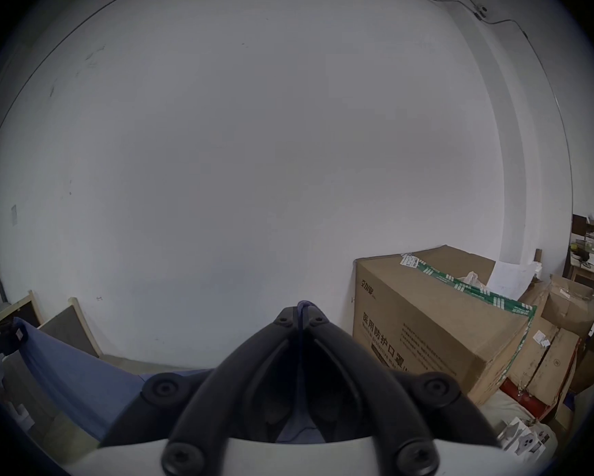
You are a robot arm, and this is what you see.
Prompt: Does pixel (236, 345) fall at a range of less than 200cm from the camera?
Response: yes

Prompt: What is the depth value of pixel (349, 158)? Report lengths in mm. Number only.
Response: 679

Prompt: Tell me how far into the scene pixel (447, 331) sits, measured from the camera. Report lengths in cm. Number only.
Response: 28.8

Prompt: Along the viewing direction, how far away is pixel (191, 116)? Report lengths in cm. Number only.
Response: 56.0

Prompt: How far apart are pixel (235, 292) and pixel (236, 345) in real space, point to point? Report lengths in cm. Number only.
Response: 27.4

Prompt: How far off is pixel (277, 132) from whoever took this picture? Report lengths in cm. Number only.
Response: 62.4

